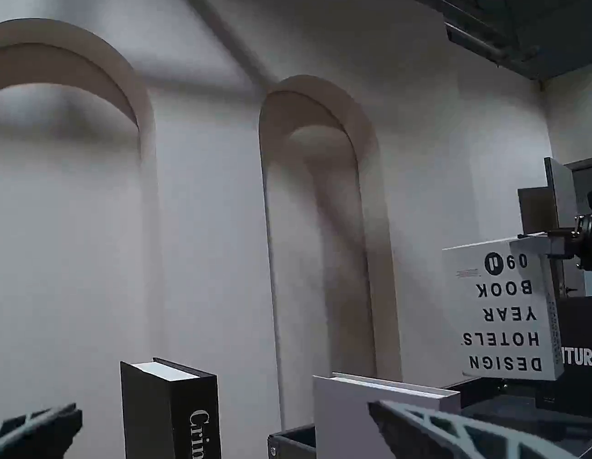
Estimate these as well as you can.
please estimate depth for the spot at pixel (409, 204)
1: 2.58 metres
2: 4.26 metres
1
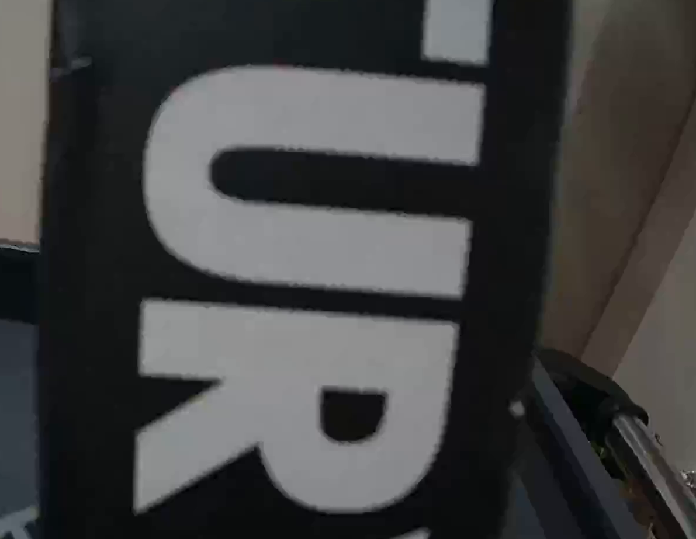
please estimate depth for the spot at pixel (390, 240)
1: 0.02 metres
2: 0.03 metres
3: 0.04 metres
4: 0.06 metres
4
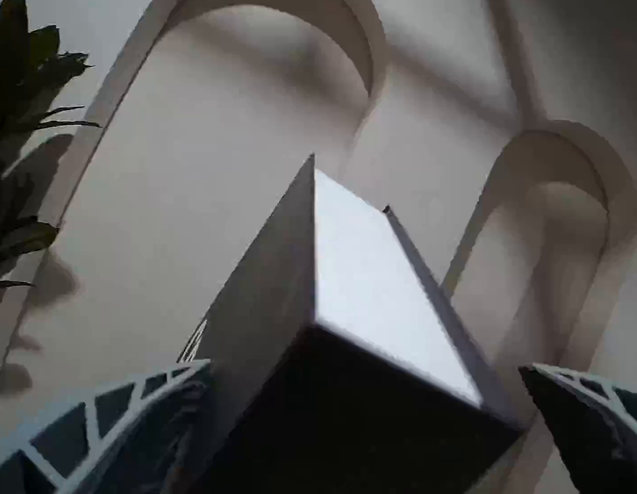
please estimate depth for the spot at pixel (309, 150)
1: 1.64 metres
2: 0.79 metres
1
